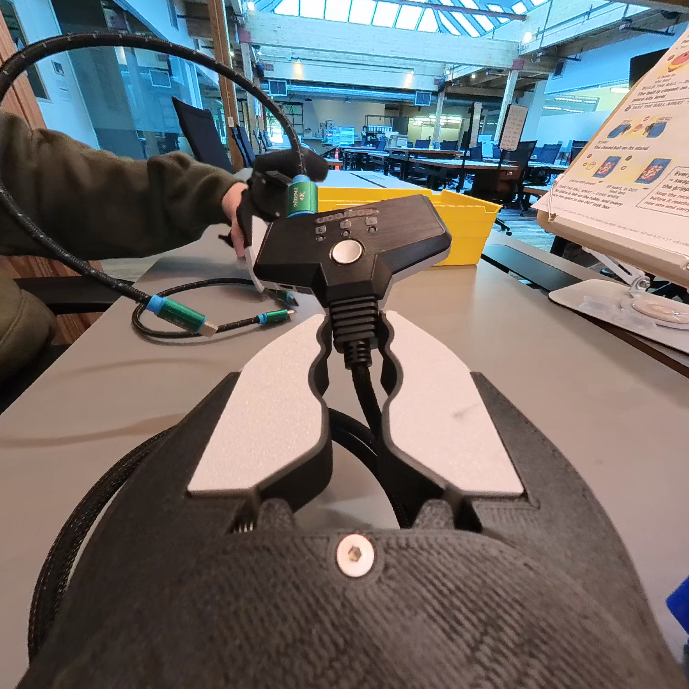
Prompt: How far into the scene is the stand at pixel 644,239, counting from the camera (cm)? Roughly is fine. Say it as you would aloud.
Response: thirty centimetres

Prompt: How far into the scene is the black HDMI switch at pixel 349,238, counting from the camera (cm)? Roughly is fine. Say it as you would aloud.
Response: fifteen centimetres

Prompt: How far into the scene is the grey table at pixel 507,367, counting from the camera (cm)? Roughly is fine. Say it as you would aloud.
Response: thirty centimetres

Prompt: How far into the scene is point 156,285, counting from the camera (cm)? Roughly is fine. Say it as you would aloud.
Response: forty-four centimetres

Prompt: How far into the scene is point 339,282, counting from the camera (cm)? Roughly is fine. Say it as you would aloud.
Response: fourteen centimetres

